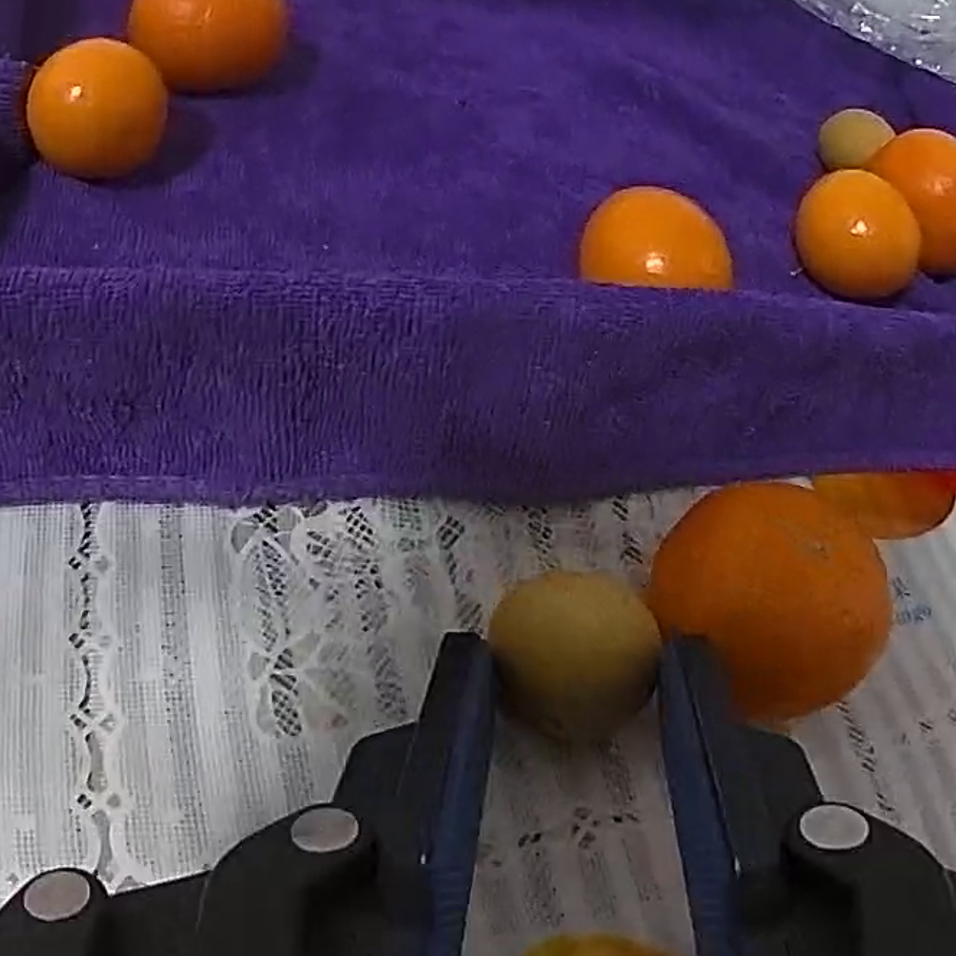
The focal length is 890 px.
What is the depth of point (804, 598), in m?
0.128
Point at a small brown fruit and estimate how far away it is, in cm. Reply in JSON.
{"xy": [572, 645], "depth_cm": 11.9}
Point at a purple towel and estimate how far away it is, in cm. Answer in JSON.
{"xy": [357, 298], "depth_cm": 12.6}
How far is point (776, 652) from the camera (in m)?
0.127
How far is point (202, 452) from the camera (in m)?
0.131
